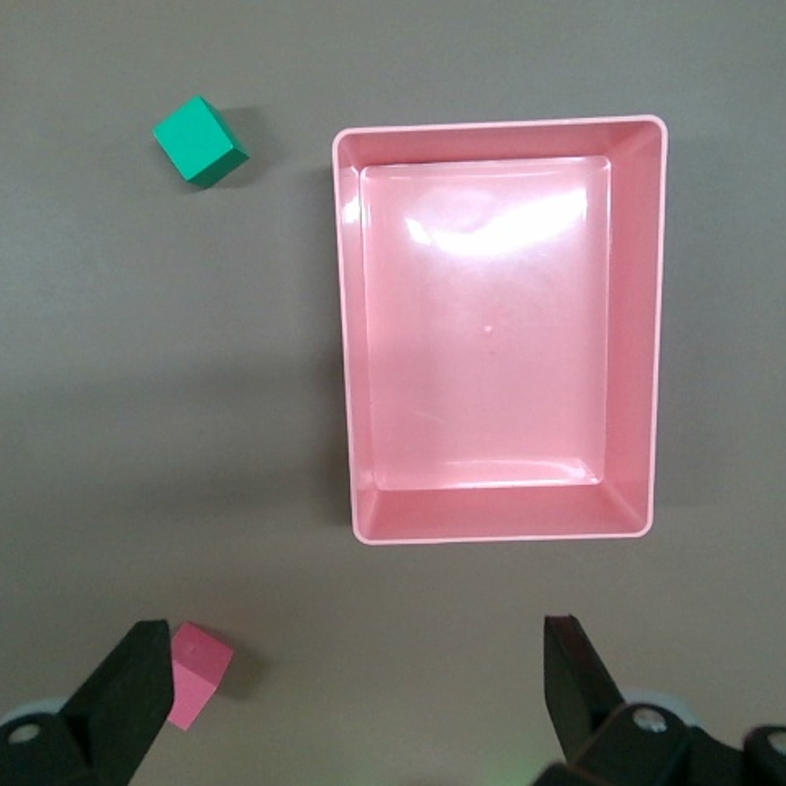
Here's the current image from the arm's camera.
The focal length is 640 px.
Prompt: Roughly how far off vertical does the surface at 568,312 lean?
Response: 89°.

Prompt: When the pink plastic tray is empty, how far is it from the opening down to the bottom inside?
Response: 93 millimetres.

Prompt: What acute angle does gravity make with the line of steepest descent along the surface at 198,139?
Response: 89°.

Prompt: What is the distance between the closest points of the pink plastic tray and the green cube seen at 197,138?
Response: 86 millimetres.

